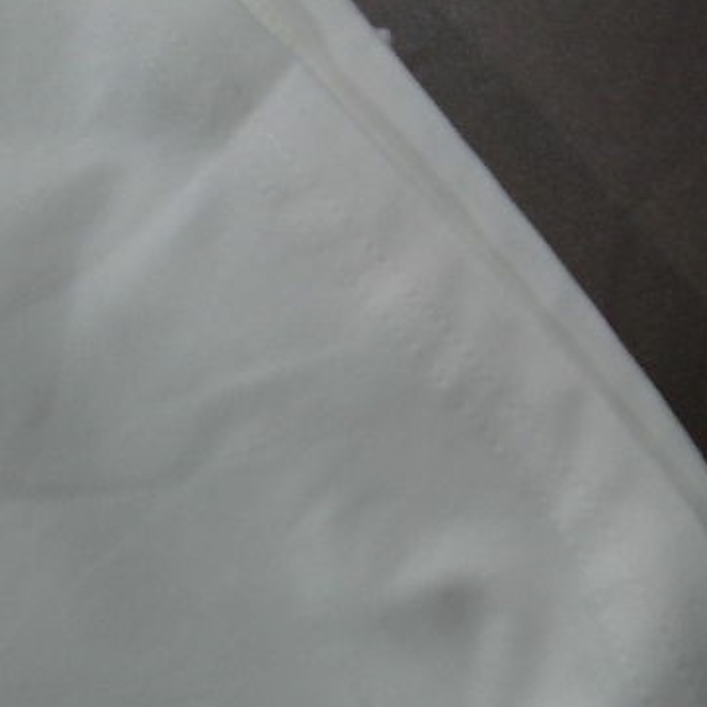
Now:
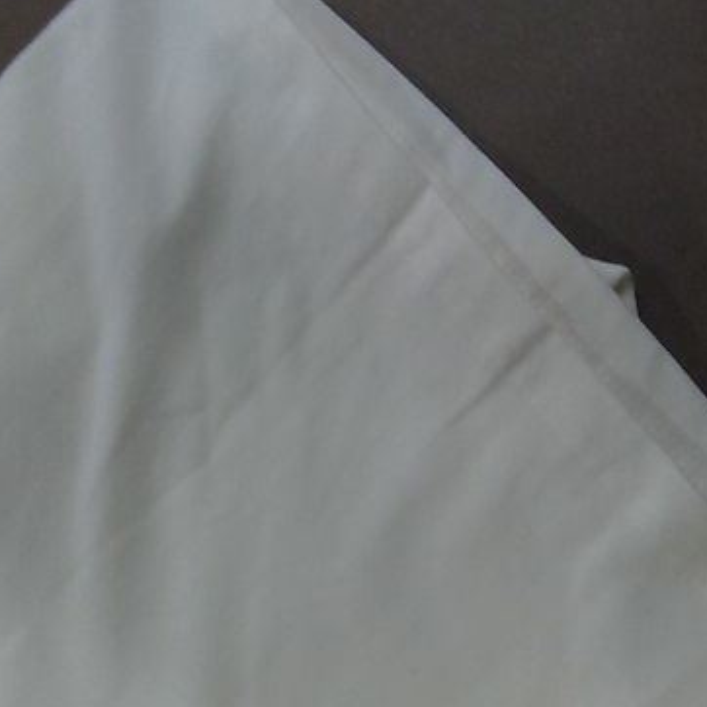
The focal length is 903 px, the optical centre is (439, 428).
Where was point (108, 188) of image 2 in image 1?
out of view
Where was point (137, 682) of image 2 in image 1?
out of view
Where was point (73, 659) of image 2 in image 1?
out of view
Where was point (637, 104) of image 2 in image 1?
out of view
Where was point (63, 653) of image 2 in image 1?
out of view
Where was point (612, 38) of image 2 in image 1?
out of view
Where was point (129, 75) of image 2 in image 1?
out of view
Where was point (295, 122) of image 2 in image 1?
out of view
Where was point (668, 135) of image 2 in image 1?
out of view
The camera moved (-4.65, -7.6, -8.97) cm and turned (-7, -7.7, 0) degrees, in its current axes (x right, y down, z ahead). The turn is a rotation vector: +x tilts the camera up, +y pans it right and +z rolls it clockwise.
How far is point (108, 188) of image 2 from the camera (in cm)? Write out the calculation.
In image 1: out of view, so can't triangulate
Estimated depth ~ 27.9 cm
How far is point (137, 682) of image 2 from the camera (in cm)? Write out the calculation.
In image 1: out of view, so can't triangulate
Estimated depth ~ 28.3 cm
